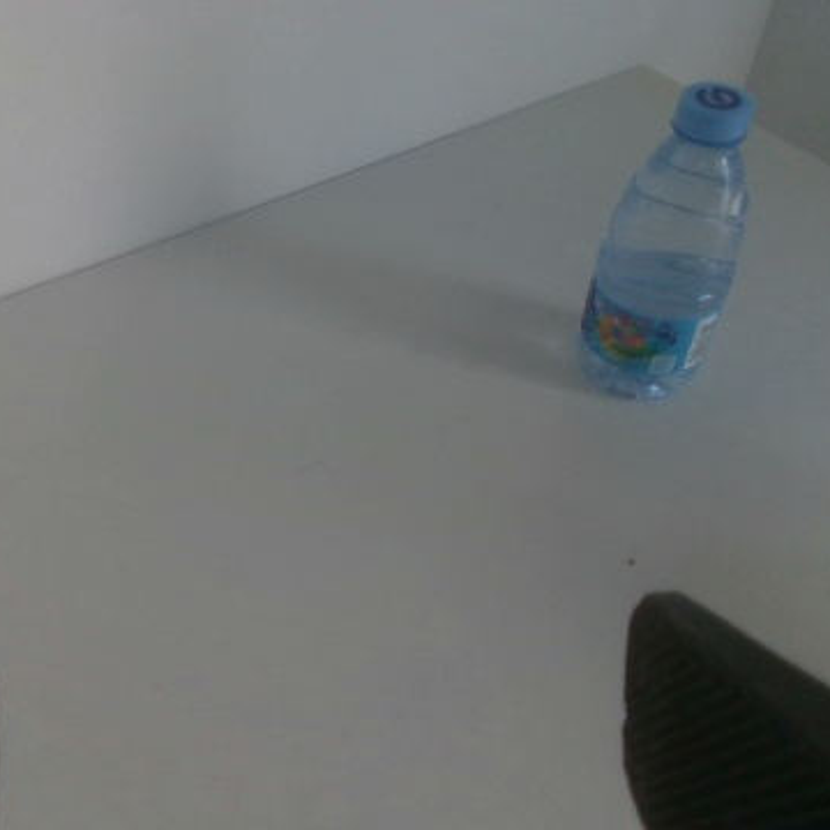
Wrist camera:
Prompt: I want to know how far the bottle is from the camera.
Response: about 48.8 centimetres

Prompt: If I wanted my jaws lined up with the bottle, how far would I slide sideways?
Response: right by 17.7 centimetres

